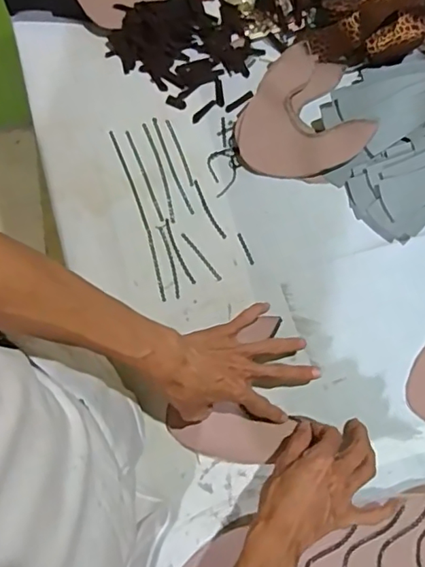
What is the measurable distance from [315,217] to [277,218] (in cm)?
4.9

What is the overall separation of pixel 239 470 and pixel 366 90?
0.495 metres

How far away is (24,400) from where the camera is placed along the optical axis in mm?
380

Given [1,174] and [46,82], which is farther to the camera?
[1,174]

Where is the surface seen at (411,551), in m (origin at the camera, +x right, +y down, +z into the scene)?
(0.226, 0.302, 0.601)

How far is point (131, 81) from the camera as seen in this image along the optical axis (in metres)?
0.714

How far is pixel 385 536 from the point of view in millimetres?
605

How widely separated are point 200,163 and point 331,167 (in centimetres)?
17.3

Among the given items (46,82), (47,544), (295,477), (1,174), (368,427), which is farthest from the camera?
(1,174)

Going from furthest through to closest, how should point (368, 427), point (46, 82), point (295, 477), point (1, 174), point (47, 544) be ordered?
point (1, 174)
point (46, 82)
point (368, 427)
point (295, 477)
point (47, 544)

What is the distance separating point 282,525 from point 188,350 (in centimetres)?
18.6

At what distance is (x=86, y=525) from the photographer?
0.381 metres

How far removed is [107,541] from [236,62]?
0.593 meters

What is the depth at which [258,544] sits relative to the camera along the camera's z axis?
49.2 cm

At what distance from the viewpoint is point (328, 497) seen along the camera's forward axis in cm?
52.9

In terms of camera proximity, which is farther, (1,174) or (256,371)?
(1,174)

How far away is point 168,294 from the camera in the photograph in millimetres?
667

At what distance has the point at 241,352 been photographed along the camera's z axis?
22.97 inches

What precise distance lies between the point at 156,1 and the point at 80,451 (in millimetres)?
600

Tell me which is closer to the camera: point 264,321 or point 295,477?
point 295,477

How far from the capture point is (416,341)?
0.634 metres

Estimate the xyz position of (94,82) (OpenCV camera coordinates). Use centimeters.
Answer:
(-16.2, -28.0, 72.0)

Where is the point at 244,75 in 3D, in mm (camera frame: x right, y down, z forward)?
(45, -290, 709)
